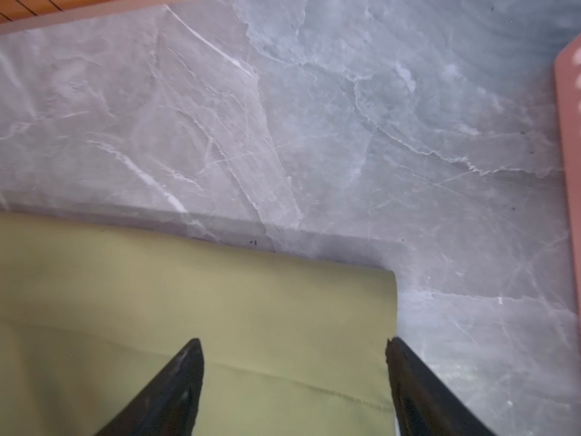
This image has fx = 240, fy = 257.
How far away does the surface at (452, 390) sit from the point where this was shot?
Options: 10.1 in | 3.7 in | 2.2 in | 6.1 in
6.1 in

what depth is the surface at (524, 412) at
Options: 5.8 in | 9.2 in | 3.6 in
5.8 in

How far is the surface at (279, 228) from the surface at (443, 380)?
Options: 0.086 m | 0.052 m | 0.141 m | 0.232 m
0.141 m

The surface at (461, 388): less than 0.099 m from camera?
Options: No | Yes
No

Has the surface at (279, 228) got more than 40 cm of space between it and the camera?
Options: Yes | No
No

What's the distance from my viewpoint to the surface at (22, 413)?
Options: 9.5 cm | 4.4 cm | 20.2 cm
20.2 cm

